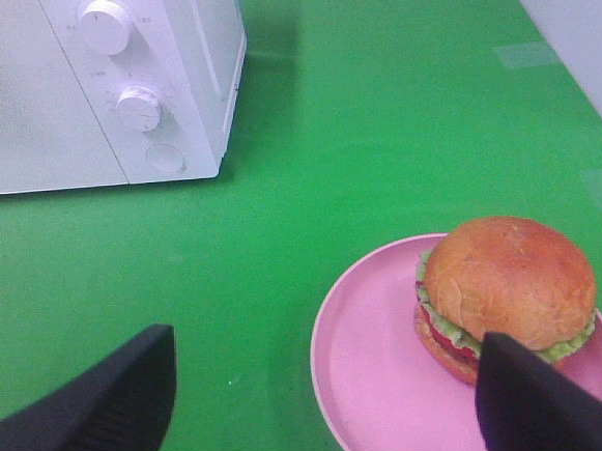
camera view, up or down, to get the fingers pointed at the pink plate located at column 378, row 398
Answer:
down
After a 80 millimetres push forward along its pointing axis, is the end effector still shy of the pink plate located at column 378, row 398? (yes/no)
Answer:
yes
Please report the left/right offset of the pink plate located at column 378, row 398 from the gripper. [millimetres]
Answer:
38 millimetres right
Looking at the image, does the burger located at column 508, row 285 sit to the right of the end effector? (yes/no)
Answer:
yes
